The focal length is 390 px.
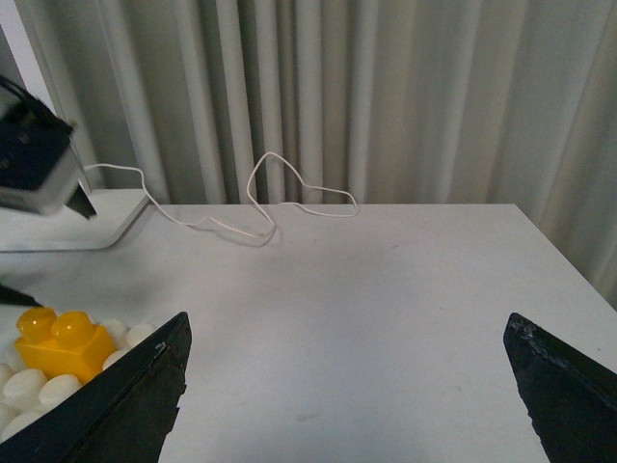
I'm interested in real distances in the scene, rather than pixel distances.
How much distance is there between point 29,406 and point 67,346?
0.053m

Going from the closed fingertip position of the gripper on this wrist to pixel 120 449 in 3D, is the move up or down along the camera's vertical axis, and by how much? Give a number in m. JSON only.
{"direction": "down", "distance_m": 0.017}

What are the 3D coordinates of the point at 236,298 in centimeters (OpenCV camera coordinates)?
(-7.8, 6.7, 41.3)

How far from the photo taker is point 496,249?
49.0 centimetres

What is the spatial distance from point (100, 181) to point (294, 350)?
0.479 metres

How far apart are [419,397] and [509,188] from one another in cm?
45.6

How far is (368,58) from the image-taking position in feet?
1.681

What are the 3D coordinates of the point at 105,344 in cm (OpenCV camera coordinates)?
(-15.9, 8.5, 29.8)

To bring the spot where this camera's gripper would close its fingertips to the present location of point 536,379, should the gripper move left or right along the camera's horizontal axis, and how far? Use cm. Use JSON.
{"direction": "right", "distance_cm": 4.4}

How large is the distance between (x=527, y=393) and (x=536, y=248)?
46.6cm

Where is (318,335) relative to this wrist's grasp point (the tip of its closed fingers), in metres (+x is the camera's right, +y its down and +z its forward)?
(0.001, 0.072, 0.267)

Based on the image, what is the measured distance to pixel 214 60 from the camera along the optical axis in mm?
541

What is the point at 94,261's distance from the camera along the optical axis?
475mm

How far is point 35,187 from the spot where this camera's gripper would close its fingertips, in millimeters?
202

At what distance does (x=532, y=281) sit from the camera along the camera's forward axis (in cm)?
43.2

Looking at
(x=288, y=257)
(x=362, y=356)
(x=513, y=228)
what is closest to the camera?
(x=362, y=356)

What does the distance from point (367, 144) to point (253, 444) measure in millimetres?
434

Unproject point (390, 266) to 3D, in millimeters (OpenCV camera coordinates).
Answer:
(98, 36, 459)

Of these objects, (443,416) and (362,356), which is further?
(362,356)

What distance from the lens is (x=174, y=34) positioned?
0.530 metres

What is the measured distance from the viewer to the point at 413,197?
0.651 m

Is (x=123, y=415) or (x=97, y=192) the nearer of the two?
(x=123, y=415)

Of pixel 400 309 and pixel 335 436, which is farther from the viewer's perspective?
pixel 400 309

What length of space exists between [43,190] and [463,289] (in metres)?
0.389

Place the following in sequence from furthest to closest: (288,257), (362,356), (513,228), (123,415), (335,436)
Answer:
(513,228), (288,257), (362,356), (335,436), (123,415)

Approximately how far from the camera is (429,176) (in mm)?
619

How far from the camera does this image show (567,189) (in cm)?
60.7
